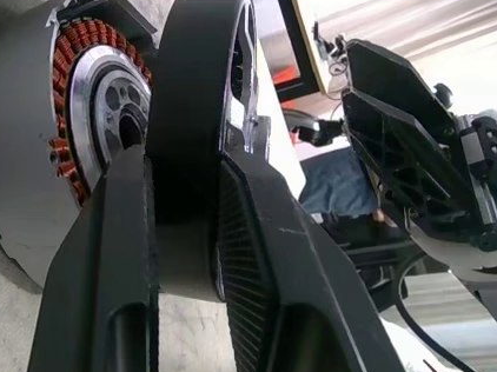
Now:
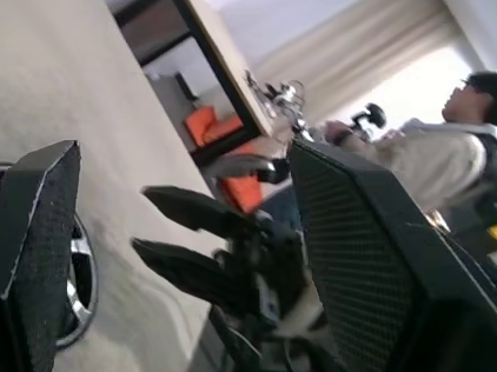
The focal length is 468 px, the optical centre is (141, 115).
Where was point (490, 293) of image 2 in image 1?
on the gripper
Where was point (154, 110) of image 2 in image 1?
hidden
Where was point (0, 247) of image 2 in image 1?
on the gripper
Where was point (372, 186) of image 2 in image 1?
on the gripper
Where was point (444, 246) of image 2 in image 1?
on the gripper
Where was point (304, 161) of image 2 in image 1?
on the gripper
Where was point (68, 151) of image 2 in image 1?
on the gripper
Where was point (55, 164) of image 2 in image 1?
on the gripper
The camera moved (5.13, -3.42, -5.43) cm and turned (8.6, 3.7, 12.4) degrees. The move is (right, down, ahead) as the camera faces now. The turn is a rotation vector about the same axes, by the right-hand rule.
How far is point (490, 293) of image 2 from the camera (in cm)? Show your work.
Same point in image 1: it moves with the camera, so can't triangulate
Depth by eye: about 5.9 cm
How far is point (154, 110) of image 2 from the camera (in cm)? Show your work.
Same point in image 1: hidden, so can't triangulate
Depth by eye: about 60.3 cm
